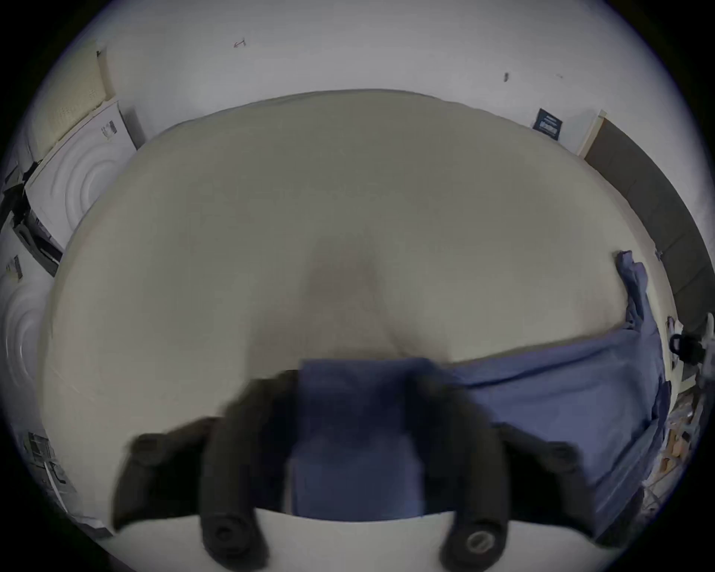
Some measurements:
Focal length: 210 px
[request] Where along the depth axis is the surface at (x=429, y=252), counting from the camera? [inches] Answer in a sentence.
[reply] Relative to the camera, the surface at (x=429, y=252) sits at a depth of 6.2 inches.
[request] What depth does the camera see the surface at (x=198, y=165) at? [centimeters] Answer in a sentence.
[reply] The distance from the camera to the surface at (x=198, y=165) is 24.2 centimeters.
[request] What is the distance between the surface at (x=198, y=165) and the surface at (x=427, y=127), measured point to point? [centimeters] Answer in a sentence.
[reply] The vector from the surface at (x=198, y=165) to the surface at (x=427, y=127) has a length of 40.6 centimeters.
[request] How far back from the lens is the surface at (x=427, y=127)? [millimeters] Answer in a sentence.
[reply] From the viewpoint of this photo, the surface at (x=427, y=127) is 305 millimeters away.
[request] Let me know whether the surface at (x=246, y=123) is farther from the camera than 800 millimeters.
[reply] Nope
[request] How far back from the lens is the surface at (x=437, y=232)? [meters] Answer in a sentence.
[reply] The surface at (x=437, y=232) has a depth from the camera of 0.167 meters.
